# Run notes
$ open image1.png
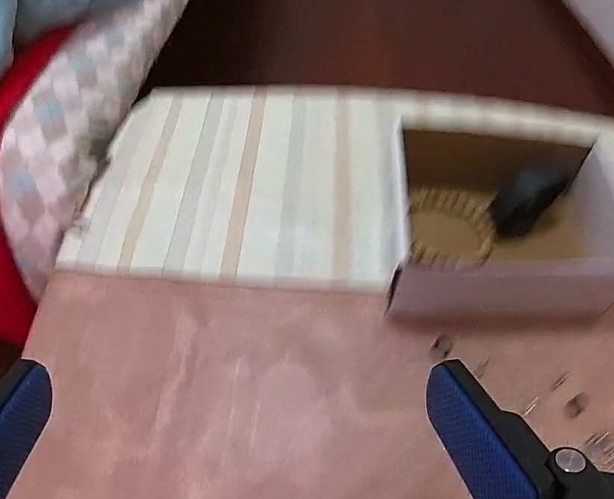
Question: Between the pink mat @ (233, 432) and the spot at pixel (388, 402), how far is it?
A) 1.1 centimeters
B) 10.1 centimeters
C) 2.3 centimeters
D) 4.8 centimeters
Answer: B

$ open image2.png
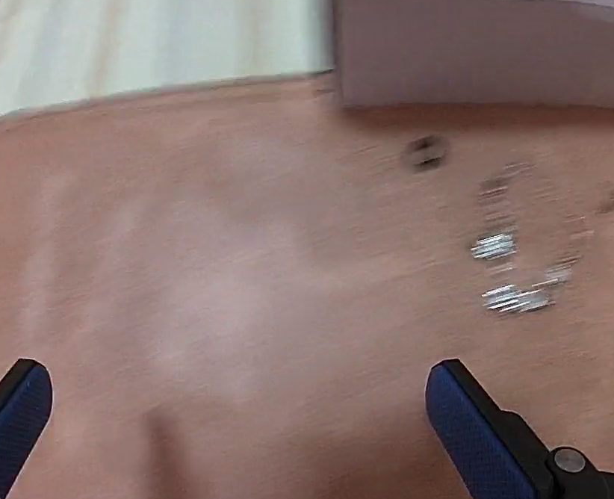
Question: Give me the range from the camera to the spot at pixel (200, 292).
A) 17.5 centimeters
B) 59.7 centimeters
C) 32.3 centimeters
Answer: A

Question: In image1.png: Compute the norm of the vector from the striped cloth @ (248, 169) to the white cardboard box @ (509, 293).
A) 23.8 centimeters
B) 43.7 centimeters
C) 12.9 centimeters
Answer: A

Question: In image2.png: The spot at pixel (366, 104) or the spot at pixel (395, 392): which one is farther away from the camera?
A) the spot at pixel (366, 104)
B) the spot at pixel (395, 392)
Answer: A

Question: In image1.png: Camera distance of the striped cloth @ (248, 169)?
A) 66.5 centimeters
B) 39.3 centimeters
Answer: B

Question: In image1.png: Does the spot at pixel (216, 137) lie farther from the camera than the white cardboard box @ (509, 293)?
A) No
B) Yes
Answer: B

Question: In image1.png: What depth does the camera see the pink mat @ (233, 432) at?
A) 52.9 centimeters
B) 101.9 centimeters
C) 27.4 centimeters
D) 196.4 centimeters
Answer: C

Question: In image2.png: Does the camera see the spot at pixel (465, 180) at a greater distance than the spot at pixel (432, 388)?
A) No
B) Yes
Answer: B

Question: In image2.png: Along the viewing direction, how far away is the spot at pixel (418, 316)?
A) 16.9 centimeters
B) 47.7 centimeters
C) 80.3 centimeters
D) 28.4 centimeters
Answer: A

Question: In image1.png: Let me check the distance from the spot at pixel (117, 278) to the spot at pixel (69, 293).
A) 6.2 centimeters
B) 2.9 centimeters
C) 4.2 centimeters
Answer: C

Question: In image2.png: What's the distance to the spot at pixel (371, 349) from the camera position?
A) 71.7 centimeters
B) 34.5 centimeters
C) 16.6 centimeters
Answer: C

